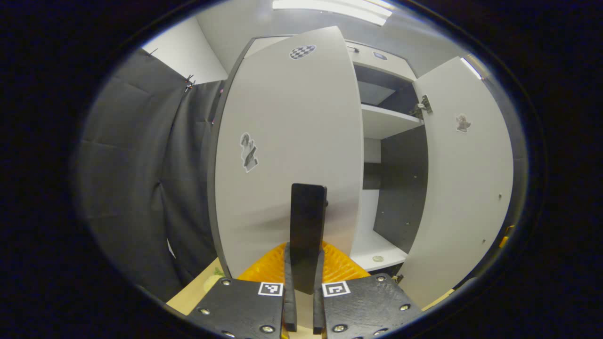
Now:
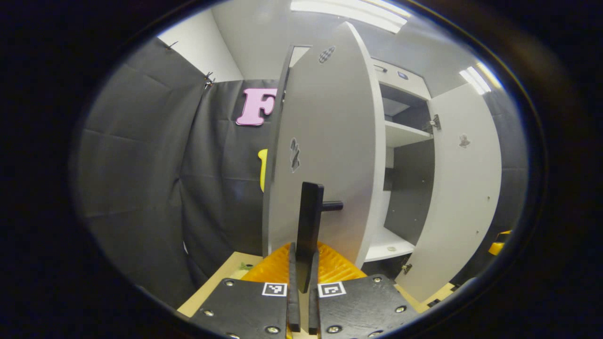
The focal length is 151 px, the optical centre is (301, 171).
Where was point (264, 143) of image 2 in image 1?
hidden
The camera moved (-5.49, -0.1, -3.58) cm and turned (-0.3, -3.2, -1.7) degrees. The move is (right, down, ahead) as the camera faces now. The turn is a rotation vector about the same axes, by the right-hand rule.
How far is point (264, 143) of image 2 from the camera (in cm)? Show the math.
In image 1: hidden, so can't triangulate
Estimated depth ≈ 62.5 cm
